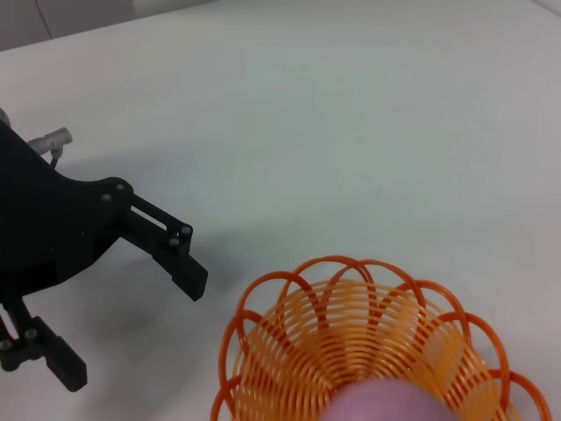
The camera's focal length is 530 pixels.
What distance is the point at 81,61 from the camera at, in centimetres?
The point at 81,61 lies at roughly 58.0 centimetres from the camera.
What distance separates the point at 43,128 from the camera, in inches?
In camera coordinates, the point at 43,128 has a depth of 19.0 inches.
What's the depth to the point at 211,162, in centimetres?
The point at 211,162 is at a depth of 41.3 centimetres.
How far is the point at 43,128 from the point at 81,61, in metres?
The straight-line distance between the point at 43,128 and the point at 81,61 is 0.131 metres.
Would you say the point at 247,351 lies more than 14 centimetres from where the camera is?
Yes.
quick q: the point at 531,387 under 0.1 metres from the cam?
No.
